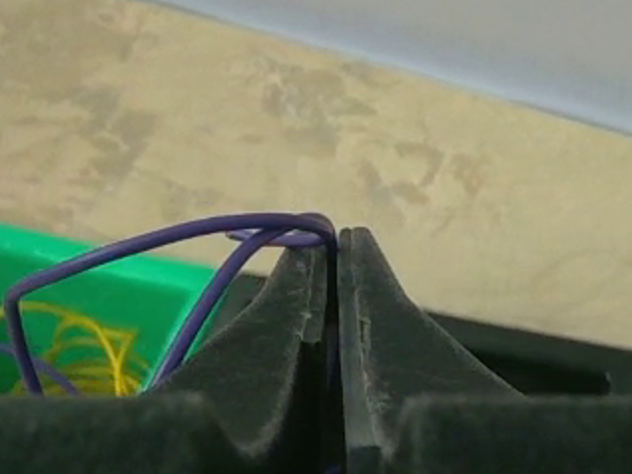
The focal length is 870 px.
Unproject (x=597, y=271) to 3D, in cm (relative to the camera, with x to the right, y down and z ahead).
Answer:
(10.6, 1.3, 32.7)

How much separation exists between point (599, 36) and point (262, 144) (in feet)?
0.53

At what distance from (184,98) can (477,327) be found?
0.872 ft

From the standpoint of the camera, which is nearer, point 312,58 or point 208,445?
point 208,445

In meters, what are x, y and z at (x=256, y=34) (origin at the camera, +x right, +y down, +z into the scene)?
(-0.033, -0.112, 0.473)

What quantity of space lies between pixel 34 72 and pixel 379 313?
0.45m

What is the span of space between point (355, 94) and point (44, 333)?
188mm

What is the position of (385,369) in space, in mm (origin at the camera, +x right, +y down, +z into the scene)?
(7, 13, 86)

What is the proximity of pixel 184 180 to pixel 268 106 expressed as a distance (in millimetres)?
57

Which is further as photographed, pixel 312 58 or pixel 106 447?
pixel 312 58

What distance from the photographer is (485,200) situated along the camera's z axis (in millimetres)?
361

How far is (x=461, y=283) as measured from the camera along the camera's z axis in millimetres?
338

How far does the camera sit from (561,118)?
0.39m

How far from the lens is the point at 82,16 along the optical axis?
527 mm

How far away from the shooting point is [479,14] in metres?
0.38

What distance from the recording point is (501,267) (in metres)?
0.34

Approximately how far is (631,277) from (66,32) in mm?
361

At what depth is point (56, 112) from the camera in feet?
1.54

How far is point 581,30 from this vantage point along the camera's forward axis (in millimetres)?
355

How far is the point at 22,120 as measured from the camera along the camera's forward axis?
473 mm
